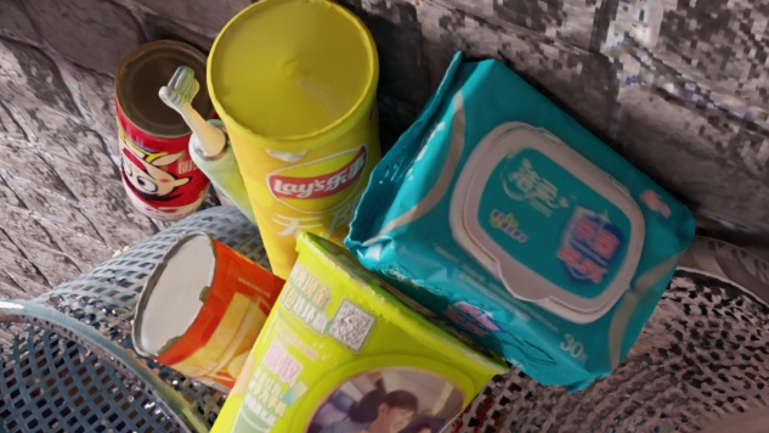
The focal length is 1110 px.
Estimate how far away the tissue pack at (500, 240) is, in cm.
46.5
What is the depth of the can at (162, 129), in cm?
61.8
